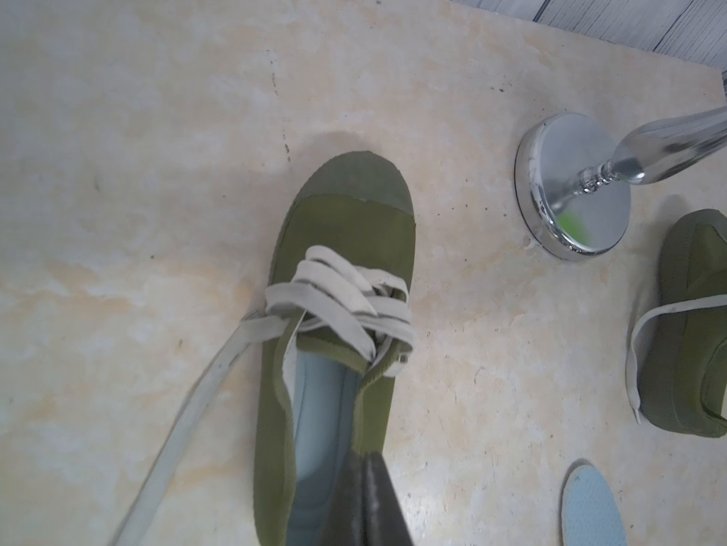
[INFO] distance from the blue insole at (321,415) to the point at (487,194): 243 millimeters.
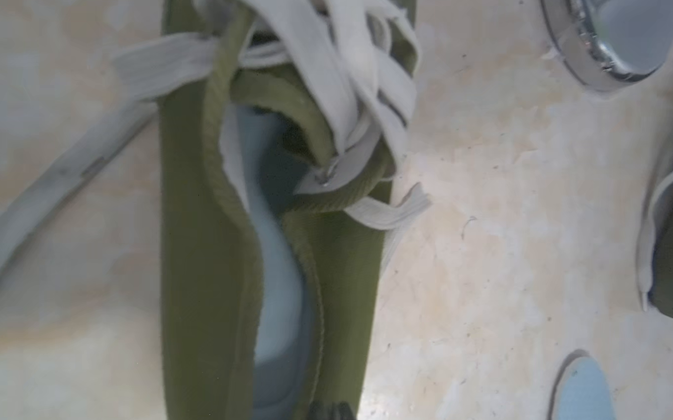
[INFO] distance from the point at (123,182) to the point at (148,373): 72 millimeters.
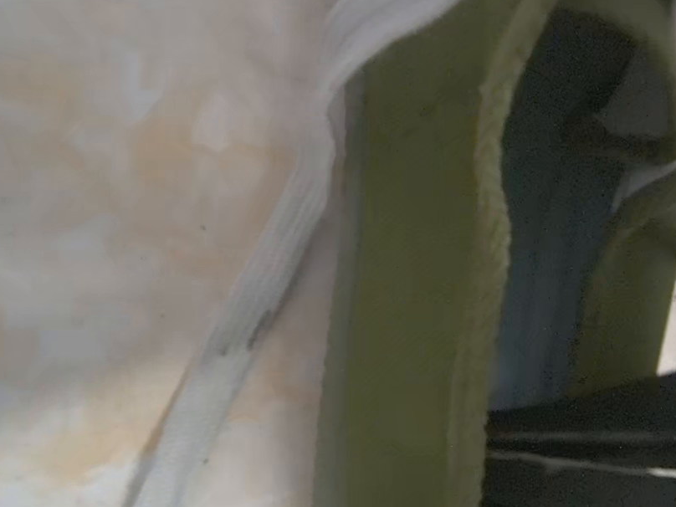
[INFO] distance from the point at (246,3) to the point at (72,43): 37 millimeters.
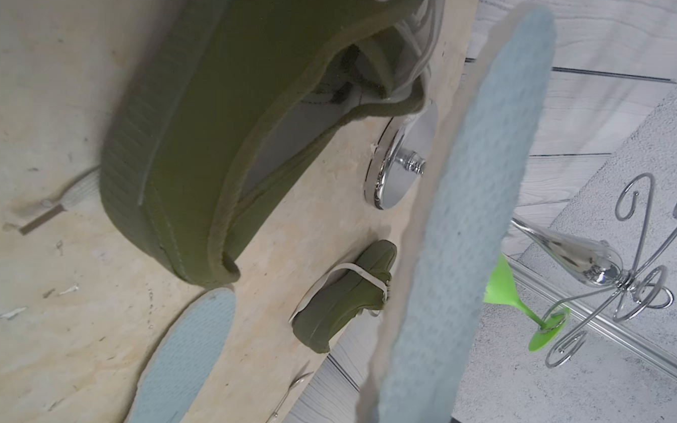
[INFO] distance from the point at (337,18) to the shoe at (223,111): 53 millimeters.
